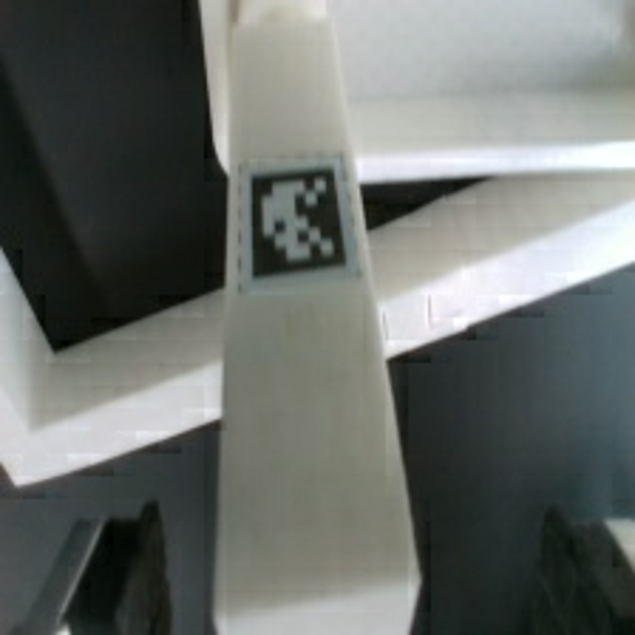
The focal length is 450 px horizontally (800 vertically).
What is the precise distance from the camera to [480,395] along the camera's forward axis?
0.872 ft

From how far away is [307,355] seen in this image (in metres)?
0.087

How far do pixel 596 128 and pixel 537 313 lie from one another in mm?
71

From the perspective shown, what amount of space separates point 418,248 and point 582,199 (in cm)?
6.7

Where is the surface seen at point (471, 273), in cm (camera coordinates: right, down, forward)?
(6.4, -0.9, 19.0)

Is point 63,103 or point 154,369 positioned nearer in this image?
point 63,103

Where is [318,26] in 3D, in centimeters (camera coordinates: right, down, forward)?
(-0.1, -4.9, 13.6)

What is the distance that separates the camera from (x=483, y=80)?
188 millimetres

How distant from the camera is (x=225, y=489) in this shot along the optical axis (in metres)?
0.077

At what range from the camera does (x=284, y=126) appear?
0.116 metres

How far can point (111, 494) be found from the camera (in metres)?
0.280

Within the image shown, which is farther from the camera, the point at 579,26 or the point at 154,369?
the point at 154,369

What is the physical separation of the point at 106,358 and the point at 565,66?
22.3cm

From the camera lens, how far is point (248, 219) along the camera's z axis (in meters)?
0.103

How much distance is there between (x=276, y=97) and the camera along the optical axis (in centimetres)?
12.1

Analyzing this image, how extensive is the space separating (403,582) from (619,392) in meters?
0.262

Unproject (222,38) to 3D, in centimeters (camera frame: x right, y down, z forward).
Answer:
(-3.3, -5.1, 14.8)

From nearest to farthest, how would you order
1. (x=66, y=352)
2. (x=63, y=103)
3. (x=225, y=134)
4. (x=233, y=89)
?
1. (x=233, y=89)
2. (x=225, y=134)
3. (x=63, y=103)
4. (x=66, y=352)

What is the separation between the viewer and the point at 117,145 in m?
0.192

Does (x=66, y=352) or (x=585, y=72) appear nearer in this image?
(x=585, y=72)

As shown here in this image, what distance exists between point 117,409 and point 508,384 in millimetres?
212

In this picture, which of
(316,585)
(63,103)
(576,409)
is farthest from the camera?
(576,409)

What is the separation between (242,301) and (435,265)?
0.390 feet
